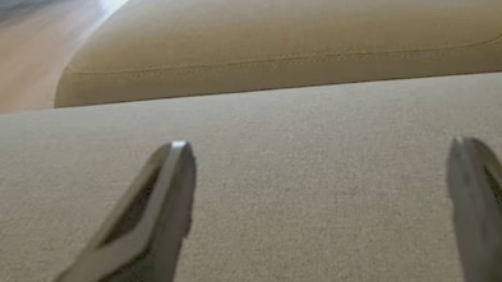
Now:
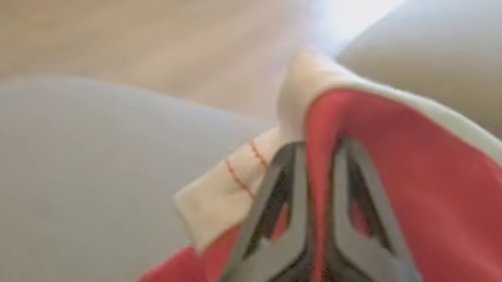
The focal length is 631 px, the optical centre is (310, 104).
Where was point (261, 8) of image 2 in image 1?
[23, 51]
